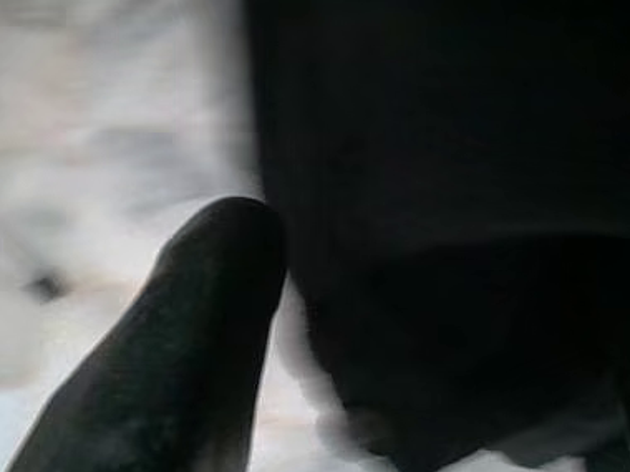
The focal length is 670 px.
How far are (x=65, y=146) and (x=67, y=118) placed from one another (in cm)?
3.9

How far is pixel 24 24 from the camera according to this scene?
36.17 inches

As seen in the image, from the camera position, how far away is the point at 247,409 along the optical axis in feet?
0.237

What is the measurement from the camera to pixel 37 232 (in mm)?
828

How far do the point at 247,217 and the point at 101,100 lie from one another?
82.6 cm

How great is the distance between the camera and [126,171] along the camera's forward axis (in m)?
0.822

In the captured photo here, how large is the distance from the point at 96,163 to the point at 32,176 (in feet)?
0.275

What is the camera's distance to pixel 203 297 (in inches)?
2.88

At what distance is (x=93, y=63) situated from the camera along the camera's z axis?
0.876 m

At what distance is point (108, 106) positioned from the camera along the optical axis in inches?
33.53

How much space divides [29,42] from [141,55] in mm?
163

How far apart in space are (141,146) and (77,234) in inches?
5.05

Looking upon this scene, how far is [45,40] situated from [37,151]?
0.527 feet

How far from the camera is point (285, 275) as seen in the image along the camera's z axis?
0.090 metres

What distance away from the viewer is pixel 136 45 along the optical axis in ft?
2.860

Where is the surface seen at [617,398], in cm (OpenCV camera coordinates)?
(3.6, 2.0, 7.6)

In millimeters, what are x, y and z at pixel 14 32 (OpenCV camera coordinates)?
(-399, -273, 918)

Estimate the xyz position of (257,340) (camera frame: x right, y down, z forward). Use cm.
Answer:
(-0.6, 1.2, 7.9)
